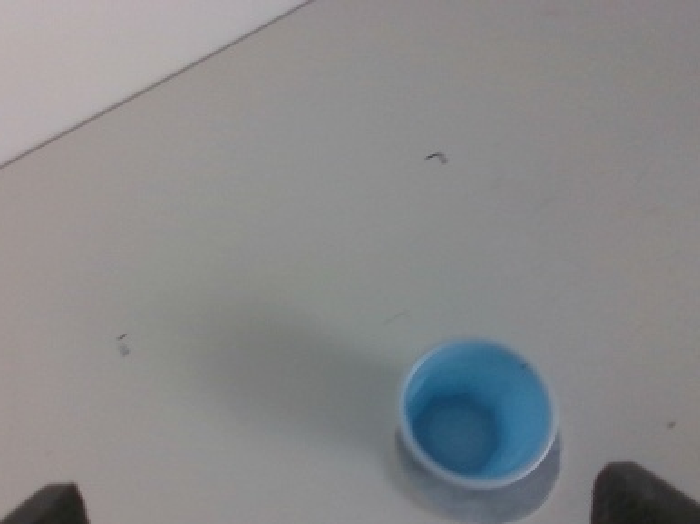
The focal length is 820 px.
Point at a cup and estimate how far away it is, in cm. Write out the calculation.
Position in the image: (477, 414)
Endpoints: (401, 414), (555, 414)
Size in pixels = 555 - 401 = 154 px
Physical size ~ 8.0 cm
Distance from the camera = focal length * physical size / size in pixels = 820 * 8.0 / 154 = 42.6 cm
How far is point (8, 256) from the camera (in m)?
0.497
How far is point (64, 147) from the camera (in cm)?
52.7
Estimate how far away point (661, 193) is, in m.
0.516
